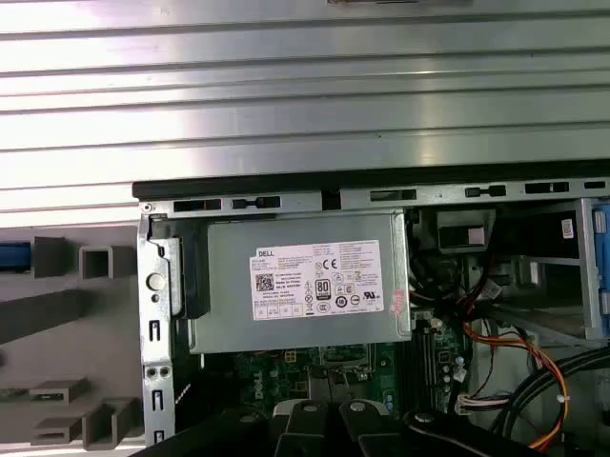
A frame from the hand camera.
Q: What is the true 3D distance from pixel (493, 280) to pixel (71, 115)?
A: 437 mm or so.
Q: How far away does pixel (219, 38) sit from the point where this was shot?
A: I'd say 386 mm.
Q: Give me the depth of pixel (493, 280).
A: About 327 mm.
